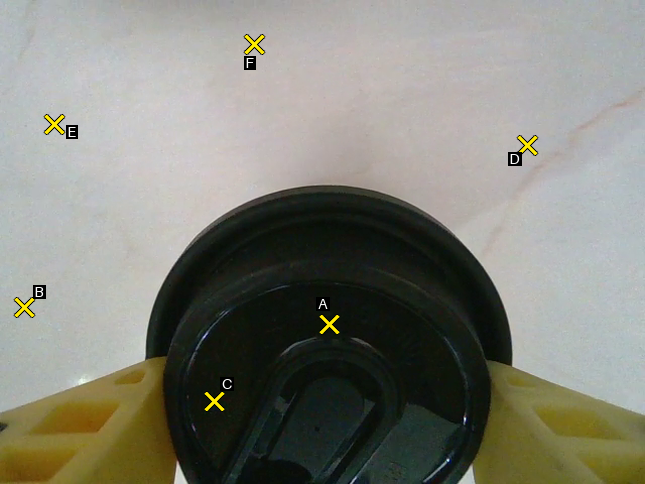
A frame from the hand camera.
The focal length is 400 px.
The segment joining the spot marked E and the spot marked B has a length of 11.3 centimeters.
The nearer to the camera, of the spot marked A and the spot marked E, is the spot marked A.
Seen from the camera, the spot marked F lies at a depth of 20.0 centimeters.
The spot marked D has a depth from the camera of 20.3 centimeters.
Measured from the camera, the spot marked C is 8.4 centimeters away.
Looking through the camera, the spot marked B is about 24.0 centimeters away.
